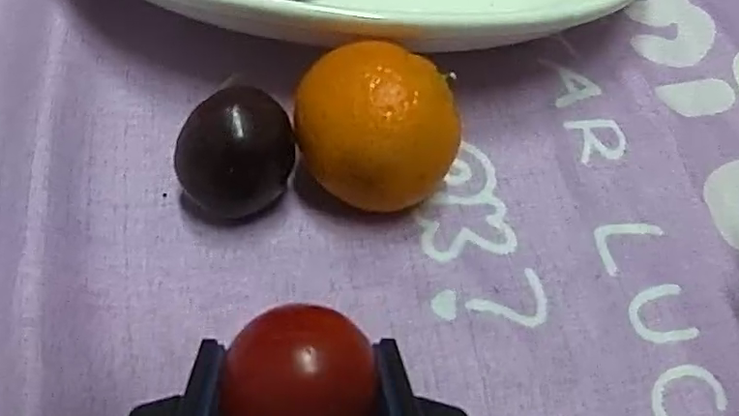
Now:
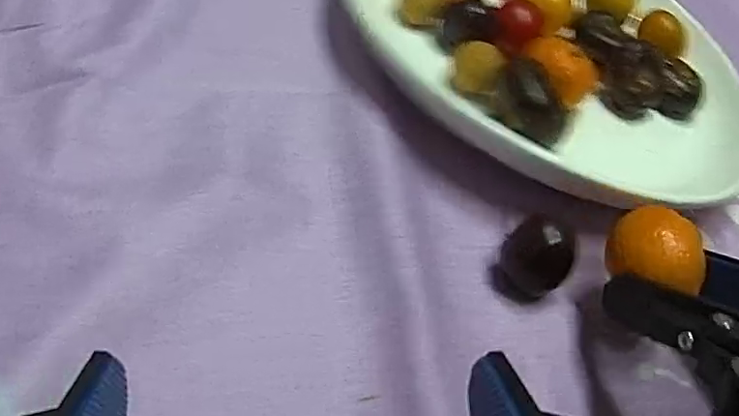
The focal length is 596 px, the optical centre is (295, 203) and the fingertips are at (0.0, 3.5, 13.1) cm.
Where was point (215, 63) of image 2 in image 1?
out of view
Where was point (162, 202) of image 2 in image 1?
out of view
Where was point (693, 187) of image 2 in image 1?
[555, 5]
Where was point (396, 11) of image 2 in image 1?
out of view
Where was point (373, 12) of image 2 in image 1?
out of view
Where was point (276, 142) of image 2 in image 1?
out of view
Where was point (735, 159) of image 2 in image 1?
out of view
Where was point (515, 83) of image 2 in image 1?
out of view
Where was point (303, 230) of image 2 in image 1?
out of view
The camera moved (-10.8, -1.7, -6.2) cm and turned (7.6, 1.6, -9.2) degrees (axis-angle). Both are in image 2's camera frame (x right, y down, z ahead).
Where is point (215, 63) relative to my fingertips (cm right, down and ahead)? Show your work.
Match in image 1: out of view, so can't triangulate
Depth ≈ 25.9 cm
Right of the camera ≈ -3.6 cm
Down from the camera ≈ -6.3 cm
From the fingertips = (right, down, depth) - fingertips = (-3.6, -6.3, 25.9) - (0.0, 3.5, 13.1) = (-3.6, -9.8, 12.8) cm
If I closed now, would that point be between the fingertips? no
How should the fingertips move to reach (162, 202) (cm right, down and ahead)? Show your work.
Match in image 1: out of view, so can't triangulate
Depth ≈ 20.8 cm
Right of the camera = (x - centre x) · depth / focal length = (162 - 295) · 20.8 / 596 = -4.6 cm
Down from the camera = (y - centre y) · depth / focal length = (202 - 203) · 20.8 / 596 = 0.0 cm
From the fingertips = (right, down, depth) - fingertips = (-4.6, 0.0, 20.8) - (0.0, 3.5, 13.1) = (-4.6, -3.5, 7.7) cm
If I closed now, would that point be between the fingertips? no
